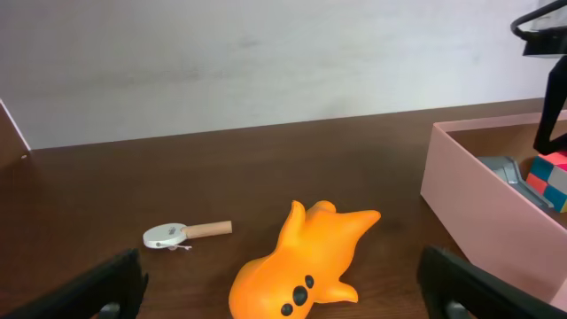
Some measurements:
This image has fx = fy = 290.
Along the gripper's own axes, the orange toy is offset from the fingertips by 0.002 metres to the right, 0.102 metres down and 0.082 metres forward.
